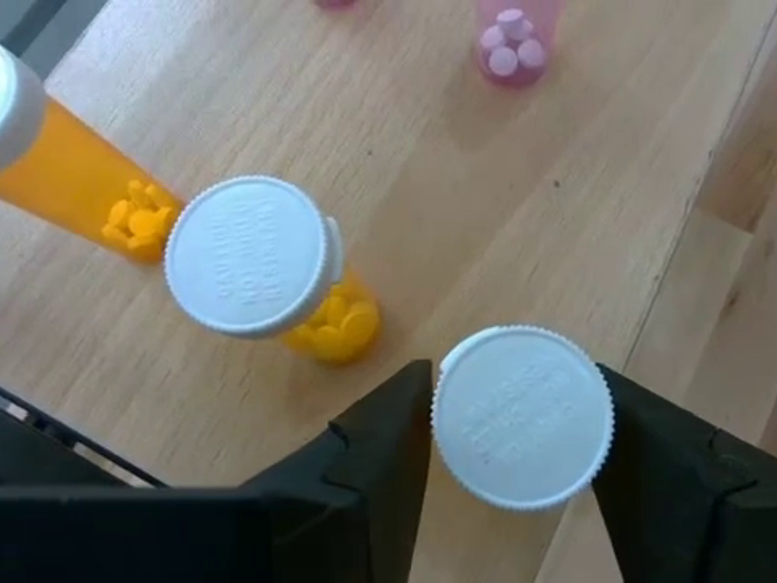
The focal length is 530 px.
(1) Align with the tiny orange bottle @ (26, 153): left or right? Tell me briefly.
Solution: left
(2) whats the distance gripper tips -> the white cap @ (522, 412)
Give it in m. Roughly is fine. Answer in a sentence.
Solution: Distance is 0.03 m.
